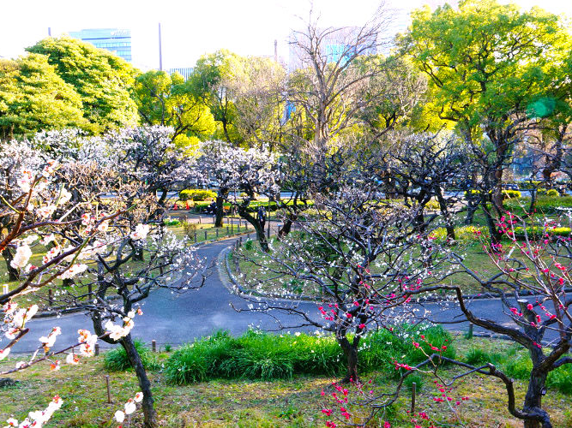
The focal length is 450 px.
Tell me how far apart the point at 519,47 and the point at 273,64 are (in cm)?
1640

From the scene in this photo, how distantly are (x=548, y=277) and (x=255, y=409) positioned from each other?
4.69m

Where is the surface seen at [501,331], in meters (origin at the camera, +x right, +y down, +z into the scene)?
(2.26, 1.24, 4.68)

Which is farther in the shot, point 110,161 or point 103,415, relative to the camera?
point 110,161

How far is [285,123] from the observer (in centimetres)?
2939

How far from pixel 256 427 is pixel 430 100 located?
25.8 m

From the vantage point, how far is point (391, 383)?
7625 millimetres

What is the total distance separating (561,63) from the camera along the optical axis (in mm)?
18516

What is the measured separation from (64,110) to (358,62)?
56.8 feet

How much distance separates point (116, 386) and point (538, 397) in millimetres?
6740

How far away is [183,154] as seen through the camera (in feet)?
73.0

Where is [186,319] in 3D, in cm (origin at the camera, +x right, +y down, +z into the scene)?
(-269, 286, 1214)

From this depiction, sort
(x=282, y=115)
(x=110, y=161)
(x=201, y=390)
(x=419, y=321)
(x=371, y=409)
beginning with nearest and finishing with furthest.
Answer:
(x=371, y=409) → (x=201, y=390) → (x=419, y=321) → (x=110, y=161) → (x=282, y=115)

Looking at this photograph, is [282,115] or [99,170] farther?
[282,115]

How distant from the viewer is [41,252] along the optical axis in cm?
1926

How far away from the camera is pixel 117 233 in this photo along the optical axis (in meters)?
10.4

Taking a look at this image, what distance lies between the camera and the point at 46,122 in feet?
78.9

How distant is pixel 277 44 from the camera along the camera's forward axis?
33786 millimetres

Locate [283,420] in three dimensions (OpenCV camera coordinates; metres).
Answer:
(-0.04, 3.04, 6.57)

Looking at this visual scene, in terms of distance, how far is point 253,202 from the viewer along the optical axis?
101 feet

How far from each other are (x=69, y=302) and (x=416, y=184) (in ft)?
39.2

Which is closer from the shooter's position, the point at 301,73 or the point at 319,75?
the point at 319,75

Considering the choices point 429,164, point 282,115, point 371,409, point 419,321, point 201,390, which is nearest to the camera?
point 371,409
